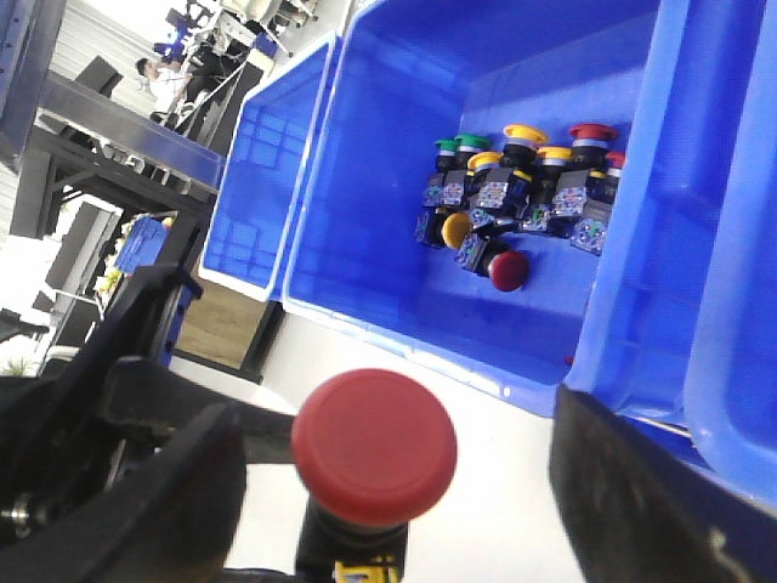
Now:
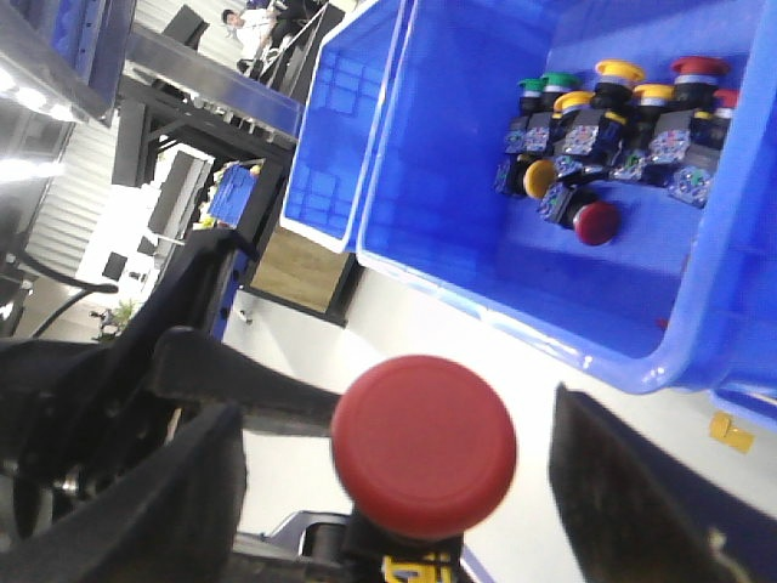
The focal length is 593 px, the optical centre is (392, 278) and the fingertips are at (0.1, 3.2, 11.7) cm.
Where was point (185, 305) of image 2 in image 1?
[130, 338]
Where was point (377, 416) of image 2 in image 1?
[334, 422]
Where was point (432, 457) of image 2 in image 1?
[385, 455]
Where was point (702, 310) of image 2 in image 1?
[604, 338]
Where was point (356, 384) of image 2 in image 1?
[314, 394]
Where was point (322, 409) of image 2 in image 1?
[273, 429]
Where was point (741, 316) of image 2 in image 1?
[636, 345]
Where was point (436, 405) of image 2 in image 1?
[386, 410]
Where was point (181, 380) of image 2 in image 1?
[133, 407]
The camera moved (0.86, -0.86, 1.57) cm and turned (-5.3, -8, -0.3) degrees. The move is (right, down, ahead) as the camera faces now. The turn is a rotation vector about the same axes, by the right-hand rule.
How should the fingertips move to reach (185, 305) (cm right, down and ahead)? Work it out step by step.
Same point in image 1: (130, 338)
Lens distortion: small
With the camera's turn undone = (130, 338) rotated by (5.3, 8, 0.3) degrees = (225, 280)
Parallax in x = 225 - 185 = 40 px
Pixels from centre = 225 - 392 = -167 px
Depth = (focal length · move right - pixels from centre · move ahead) / parallax = (593 · 0.86 - (-167) · 1.57) / 40 = (509.98 - (-262.19)) / 40 = 772.17 / 40 = 19.3 cm
Right of the camera = (x - centre x) · depth / focal length = (185 - 392) · 19.3 / 593 = -6.7 cm
Down from the camera = (y - centre y) · depth / focal length = (305 - 278) · 19.3 / 593 = 0.9 cm
From the fingertips = (right, down, depth) - fingertips = (-6.7, 0.9, 19.3) - (0.1, 3.2, 11.7) = (-6.8, -2.3, 7.6) cm
Between the fingers? no
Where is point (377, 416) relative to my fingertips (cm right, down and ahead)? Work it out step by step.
Same point in image 1: (334, 422)
Lens distortion: small
With the camera's turn undone = (334, 422) rotated by (5.3, 8, 0.3) degrees = (417, 364)
Parallax in y = 364 - 416 = -52 px
Pixels from centre = 364 - 278 = 86 px
Depth = (focal length · move down - pixels from centre · move ahead) / parallax = (593 · (-0.86) - 86 · 1.57) / (-52) = (-509.98 - 135.02) / (-52) = -645 / (-52) = 12.4 cm
Right of the camera = (x - centre x) · depth / focal length = (377 - 392) · 12.4 / 593 = -0.3 cm
Down from the camera = (y - centre y) · depth / focal length = (416 - 278) · 12.4 / 593 = 2.9 cm
From the fingertips = (right, down, depth) - fingertips = (-0.3, 2.9, 12.4) - (0.1, 3.2, 11.7) = (-0.4, -0.3, 0.7) cm
Between the fingers? maybe
